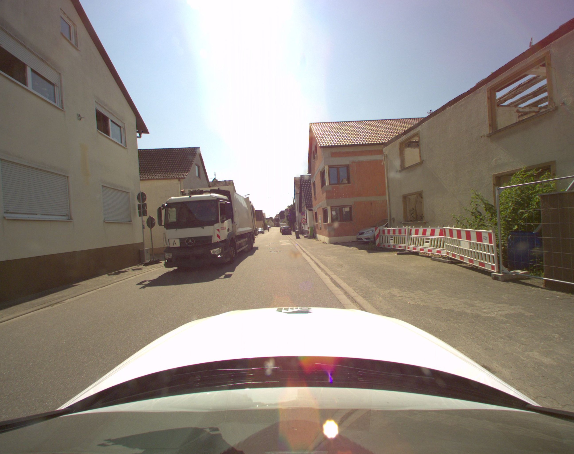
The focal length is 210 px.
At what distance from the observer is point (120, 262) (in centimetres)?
984

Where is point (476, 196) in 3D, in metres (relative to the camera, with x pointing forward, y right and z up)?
(5.82, 5.03, 0.79)

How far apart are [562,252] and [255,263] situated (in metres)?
8.32

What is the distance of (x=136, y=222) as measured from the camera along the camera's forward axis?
11434 millimetres

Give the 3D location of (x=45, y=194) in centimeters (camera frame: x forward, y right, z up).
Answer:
(660, -756, 94)

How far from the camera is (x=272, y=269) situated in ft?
25.3

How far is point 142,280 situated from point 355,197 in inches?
536

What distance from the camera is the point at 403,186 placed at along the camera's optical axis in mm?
10430

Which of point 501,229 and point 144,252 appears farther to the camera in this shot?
point 144,252

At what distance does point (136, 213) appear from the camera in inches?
450

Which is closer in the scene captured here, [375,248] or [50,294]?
[50,294]

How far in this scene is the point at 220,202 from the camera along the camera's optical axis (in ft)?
29.0

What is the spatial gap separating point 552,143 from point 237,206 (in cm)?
1094

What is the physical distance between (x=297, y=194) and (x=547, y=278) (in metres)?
32.2

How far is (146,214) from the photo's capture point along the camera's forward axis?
1127 cm

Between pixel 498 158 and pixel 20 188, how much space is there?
1353cm

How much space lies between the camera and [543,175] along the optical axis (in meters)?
5.12

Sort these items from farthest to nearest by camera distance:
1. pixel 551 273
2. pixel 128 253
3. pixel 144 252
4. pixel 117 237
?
pixel 144 252
pixel 128 253
pixel 117 237
pixel 551 273

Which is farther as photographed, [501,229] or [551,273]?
[501,229]

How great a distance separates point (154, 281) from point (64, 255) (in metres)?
3.12

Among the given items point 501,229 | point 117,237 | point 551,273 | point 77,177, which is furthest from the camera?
point 117,237

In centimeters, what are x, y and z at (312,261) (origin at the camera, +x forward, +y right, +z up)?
(925, 94, -152)

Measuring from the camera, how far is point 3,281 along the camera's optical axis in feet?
17.5
